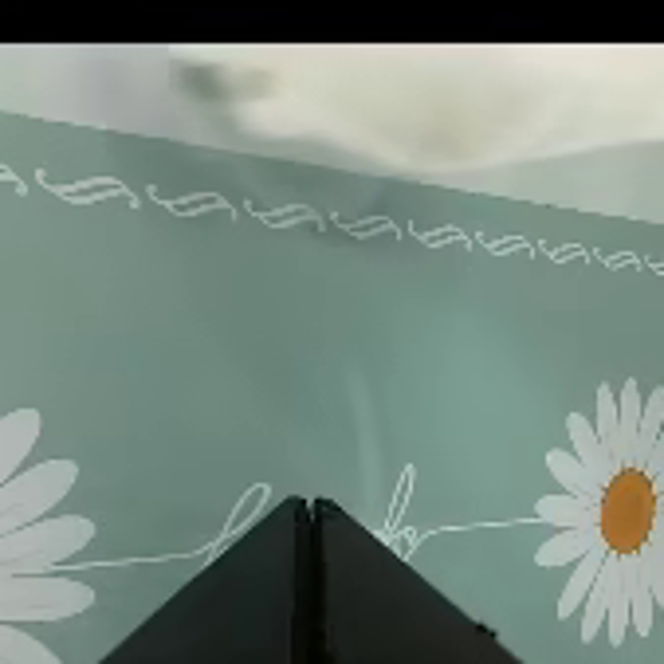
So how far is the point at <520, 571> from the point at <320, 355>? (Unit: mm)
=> About 133 millimetres.
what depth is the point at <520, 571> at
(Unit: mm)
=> About 385 millimetres.
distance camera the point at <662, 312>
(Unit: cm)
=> About 43.9 centimetres.
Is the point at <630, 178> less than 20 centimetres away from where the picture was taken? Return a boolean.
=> False
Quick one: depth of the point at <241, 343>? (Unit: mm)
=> About 316 millimetres.
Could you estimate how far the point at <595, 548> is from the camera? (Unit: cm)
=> About 41.2 centimetres.
